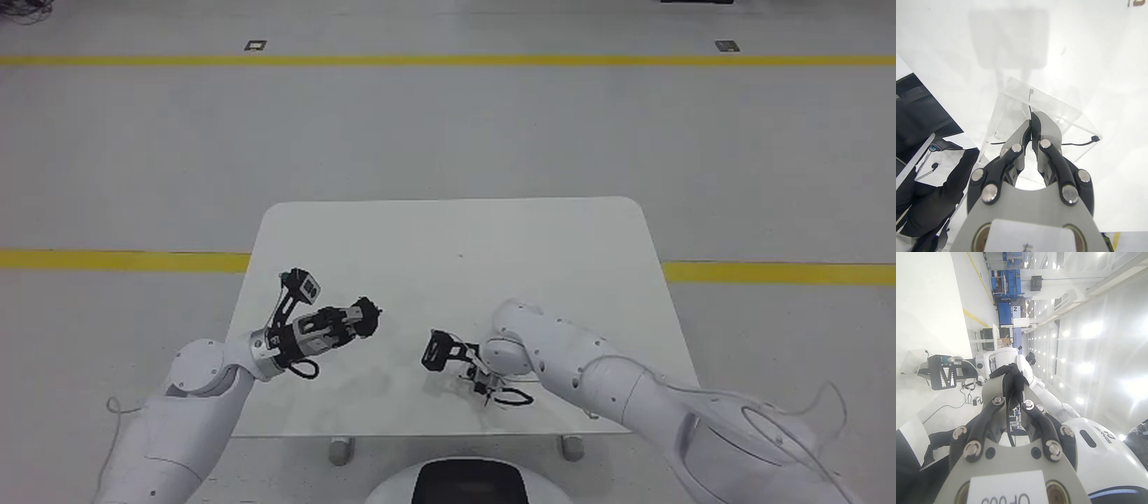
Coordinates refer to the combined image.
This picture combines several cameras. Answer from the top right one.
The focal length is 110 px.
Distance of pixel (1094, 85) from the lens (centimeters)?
~10.2 centimeters.
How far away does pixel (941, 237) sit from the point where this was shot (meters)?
~0.878 meters.
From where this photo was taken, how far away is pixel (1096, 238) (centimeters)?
~4.5 centimeters.
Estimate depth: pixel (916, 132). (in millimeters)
~474 millimeters.
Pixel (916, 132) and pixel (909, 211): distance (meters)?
~0.596 meters.
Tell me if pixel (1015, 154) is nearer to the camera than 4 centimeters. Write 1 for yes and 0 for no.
0
